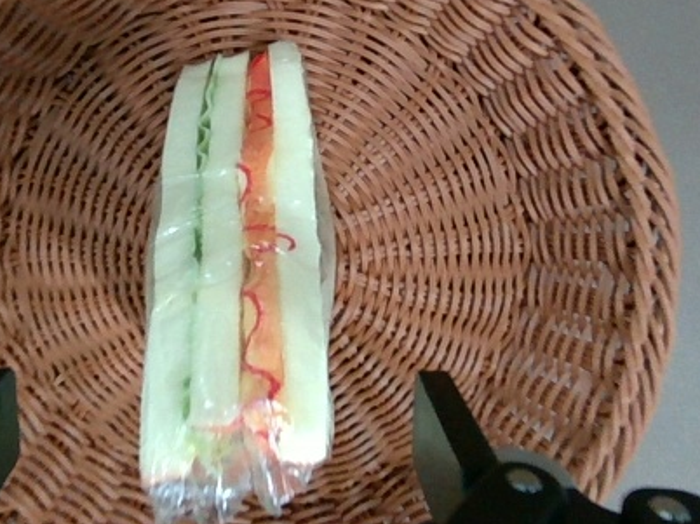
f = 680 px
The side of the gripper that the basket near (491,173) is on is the right.
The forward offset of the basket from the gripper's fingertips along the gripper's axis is 11.5cm.
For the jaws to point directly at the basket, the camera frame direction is up.
